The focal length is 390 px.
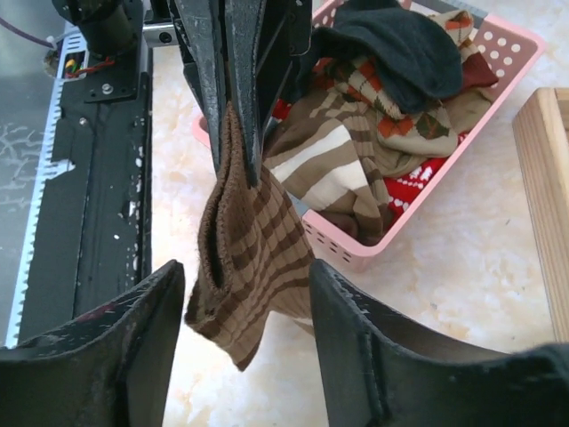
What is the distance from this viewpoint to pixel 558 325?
1.119 feet

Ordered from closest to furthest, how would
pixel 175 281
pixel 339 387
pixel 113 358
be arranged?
pixel 113 358 → pixel 339 387 → pixel 175 281

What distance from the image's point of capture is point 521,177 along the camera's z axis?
0.415 metres

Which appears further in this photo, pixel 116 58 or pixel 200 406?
pixel 116 58

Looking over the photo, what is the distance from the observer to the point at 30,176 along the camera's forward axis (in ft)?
1.417

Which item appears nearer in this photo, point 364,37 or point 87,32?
point 364,37

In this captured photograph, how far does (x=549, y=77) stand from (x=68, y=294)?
0.589 meters

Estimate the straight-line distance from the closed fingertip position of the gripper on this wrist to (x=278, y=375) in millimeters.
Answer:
225

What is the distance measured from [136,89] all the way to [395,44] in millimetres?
318

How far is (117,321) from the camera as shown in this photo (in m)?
0.084

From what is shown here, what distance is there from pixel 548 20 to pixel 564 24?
19 mm

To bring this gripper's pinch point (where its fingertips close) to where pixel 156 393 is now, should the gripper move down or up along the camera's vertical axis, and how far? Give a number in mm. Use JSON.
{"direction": "down", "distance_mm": 29}

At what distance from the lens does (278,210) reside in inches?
6.79

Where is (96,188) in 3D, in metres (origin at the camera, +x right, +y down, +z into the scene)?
(-0.216, -0.029, 0.425)

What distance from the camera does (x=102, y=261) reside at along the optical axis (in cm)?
38.7

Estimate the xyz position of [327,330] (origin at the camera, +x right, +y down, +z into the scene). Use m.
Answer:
(0.013, 0.036, 0.119)

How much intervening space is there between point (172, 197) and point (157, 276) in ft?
1.028

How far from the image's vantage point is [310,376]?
336mm

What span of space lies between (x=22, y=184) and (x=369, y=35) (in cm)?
41.0

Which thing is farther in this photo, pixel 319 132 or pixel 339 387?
pixel 319 132

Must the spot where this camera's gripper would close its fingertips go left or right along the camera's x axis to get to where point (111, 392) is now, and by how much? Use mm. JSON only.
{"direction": "left", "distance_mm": 18}

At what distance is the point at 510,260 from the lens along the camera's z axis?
0.377 meters

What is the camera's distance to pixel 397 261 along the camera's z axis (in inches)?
14.97

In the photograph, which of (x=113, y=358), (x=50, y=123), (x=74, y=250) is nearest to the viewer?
(x=113, y=358)

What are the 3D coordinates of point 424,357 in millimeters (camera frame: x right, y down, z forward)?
(22, 23, 62)

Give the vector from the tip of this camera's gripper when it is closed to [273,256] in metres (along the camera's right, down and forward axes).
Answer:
(0.009, -0.002, 0.029)

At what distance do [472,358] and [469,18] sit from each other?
432mm
